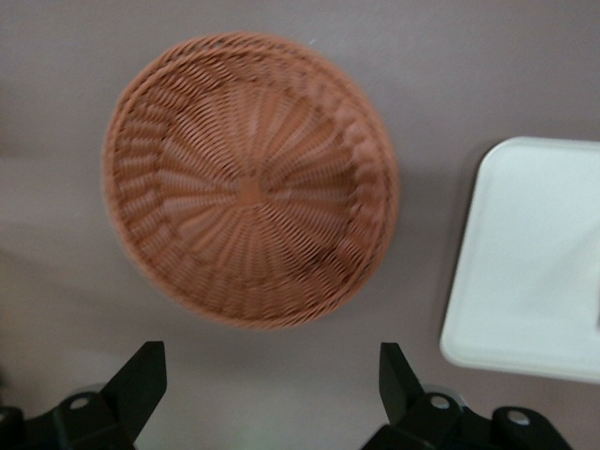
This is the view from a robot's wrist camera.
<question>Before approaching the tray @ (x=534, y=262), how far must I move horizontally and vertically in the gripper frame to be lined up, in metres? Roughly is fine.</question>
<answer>Move 0.27 m to the right and 0.02 m down.</answer>
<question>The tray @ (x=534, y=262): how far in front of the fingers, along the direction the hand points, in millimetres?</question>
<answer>Something like 228 mm.</answer>
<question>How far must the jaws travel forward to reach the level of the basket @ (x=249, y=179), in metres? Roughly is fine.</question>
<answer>Around 0.24 m forward.</answer>
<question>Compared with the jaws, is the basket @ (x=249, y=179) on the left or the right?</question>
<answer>left</answer>
